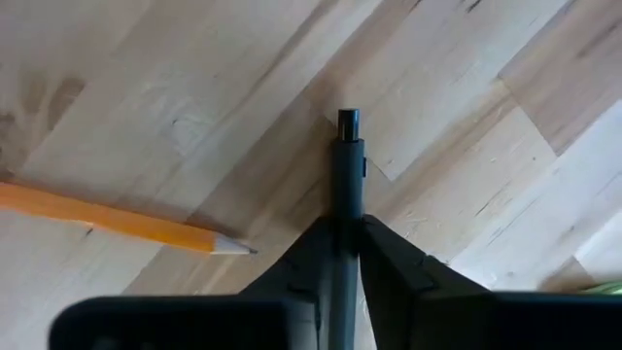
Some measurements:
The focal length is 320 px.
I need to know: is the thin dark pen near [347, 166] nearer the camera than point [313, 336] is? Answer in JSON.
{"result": false}
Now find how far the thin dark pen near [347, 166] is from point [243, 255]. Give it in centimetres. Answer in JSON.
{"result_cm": 4.5}
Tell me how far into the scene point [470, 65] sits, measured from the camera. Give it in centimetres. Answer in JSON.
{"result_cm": 10.1}
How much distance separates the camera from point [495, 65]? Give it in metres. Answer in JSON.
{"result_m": 0.102}
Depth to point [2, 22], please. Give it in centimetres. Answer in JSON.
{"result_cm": 7.6}
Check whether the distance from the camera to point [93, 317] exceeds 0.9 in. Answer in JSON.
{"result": true}
